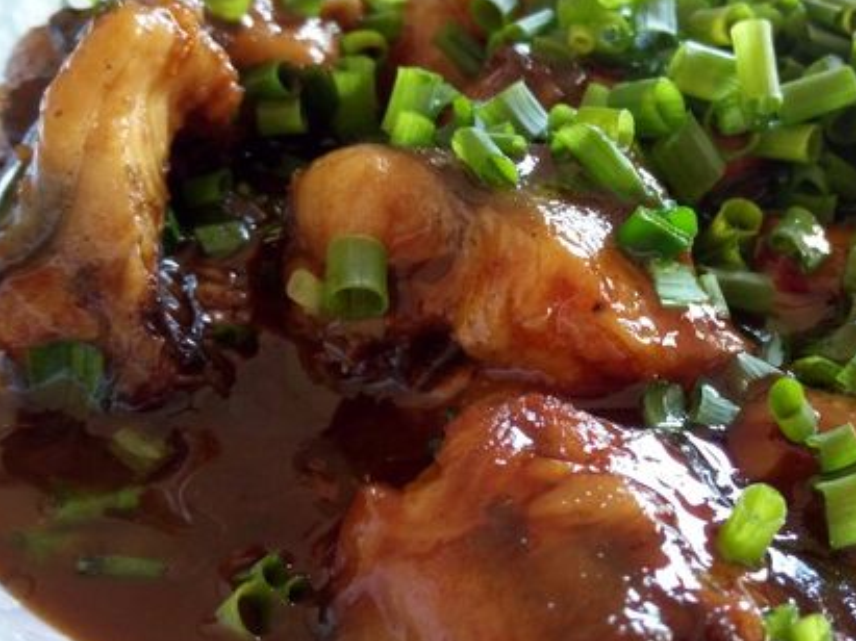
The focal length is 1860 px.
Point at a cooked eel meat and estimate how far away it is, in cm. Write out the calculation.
Position in the image: (496, 277)
Edges: (292, 207), (725, 356)
Size in the image = sqrt((725 - 292)^2 + (356 - 207)^2) = 458 px
Actual size ≈ 5.0 cm
Depth = focal length * actual size / size in the image = 1860 * 5.0 / 458 = 20.3 cm
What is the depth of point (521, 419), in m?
0.186
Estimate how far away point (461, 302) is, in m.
0.206
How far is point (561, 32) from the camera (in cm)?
23.5
